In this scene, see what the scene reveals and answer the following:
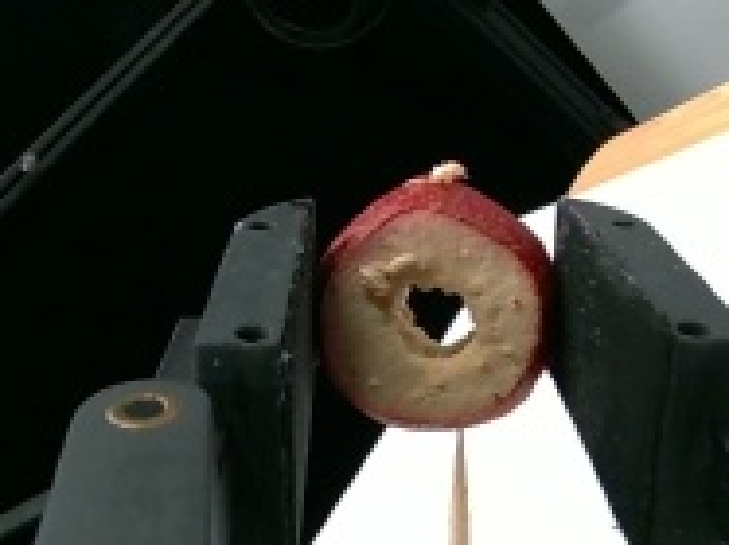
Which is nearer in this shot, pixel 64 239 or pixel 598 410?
pixel 598 410

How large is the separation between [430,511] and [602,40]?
163.8cm

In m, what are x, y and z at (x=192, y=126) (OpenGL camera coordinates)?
(-0.292, 0.249, -1.425)

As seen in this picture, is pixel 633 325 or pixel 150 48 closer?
pixel 633 325

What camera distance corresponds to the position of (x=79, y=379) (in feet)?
4.305

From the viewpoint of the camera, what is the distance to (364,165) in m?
1.553

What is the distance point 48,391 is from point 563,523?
1114 mm

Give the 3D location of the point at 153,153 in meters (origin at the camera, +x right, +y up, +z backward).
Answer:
(-0.348, 0.198, -1.390)

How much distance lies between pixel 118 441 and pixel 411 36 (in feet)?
5.279

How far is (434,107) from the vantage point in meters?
1.627

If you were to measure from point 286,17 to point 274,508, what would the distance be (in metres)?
1.525

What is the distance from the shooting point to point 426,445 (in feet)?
1.571

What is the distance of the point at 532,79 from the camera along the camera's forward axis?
1.560 metres

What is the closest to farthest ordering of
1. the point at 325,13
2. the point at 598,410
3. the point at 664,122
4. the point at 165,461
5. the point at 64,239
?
the point at 165,461, the point at 598,410, the point at 664,122, the point at 64,239, the point at 325,13

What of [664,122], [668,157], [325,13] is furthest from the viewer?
[325,13]

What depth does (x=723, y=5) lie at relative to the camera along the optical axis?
1.622 meters

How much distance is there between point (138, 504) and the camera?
0.202ft

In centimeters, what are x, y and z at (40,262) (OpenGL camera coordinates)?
(-49.8, 1.6, -130.1)

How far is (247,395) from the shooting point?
0.255 feet

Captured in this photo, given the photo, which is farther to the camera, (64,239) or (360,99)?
(360,99)

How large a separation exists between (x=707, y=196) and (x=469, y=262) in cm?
35.5

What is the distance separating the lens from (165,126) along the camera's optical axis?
1.402 m

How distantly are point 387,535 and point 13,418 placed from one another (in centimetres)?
98.8
